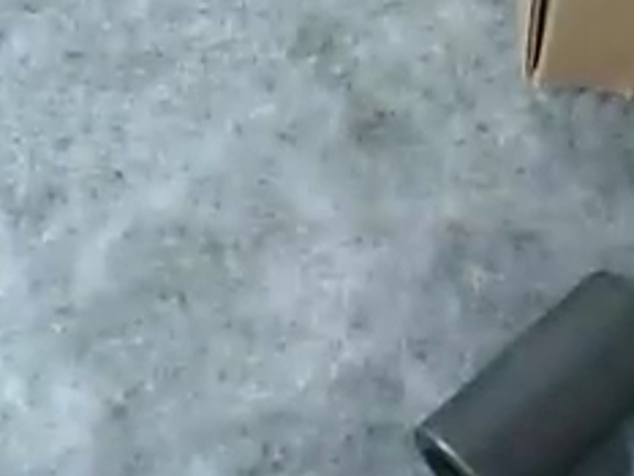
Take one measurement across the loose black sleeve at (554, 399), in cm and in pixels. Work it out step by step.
Actual size: about 1.7 cm
Edges: (505, 345), (597, 446)
Apparent size = sqrt((597 - 505)^2 + (446 - 345)^2) = 137 px
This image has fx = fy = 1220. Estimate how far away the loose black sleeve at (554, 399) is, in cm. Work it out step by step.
Distance from the camera = focal length * actual size / apparent size = 1220 * 1.7 / 137 = 15.1 cm
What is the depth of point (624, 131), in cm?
18.4
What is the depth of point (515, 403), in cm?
15.3
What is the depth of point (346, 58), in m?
0.192
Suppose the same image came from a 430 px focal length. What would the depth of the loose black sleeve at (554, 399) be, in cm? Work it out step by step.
Distance from the camera = focal length * actual size / apparent size = 430 * 1.7 / 137 = 5.3 cm
